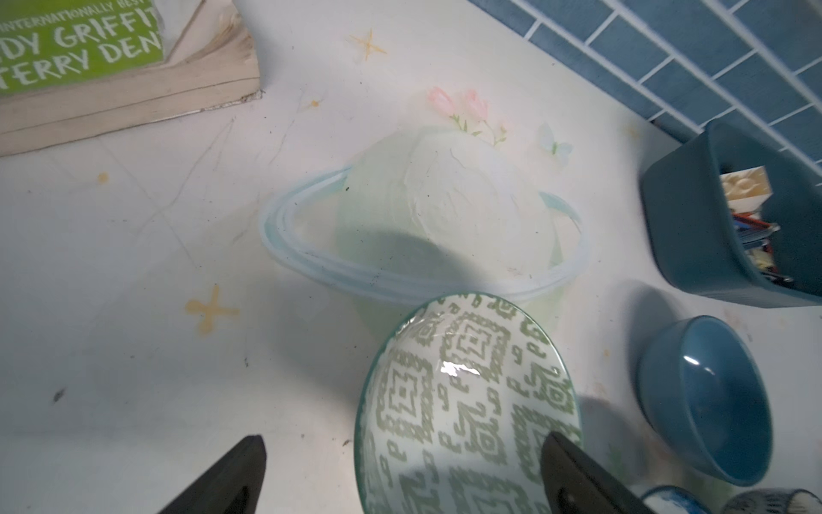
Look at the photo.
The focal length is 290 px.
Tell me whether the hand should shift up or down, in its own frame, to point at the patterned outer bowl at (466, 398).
down
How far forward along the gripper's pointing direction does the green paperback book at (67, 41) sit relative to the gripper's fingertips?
94 millimeters
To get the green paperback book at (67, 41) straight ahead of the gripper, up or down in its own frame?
up
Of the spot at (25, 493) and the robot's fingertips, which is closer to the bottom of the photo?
the spot at (25, 493)
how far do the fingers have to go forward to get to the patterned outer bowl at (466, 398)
59 millimeters
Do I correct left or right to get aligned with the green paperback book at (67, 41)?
left
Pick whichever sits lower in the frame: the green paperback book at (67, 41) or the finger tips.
the finger tips
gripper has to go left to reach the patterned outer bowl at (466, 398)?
no
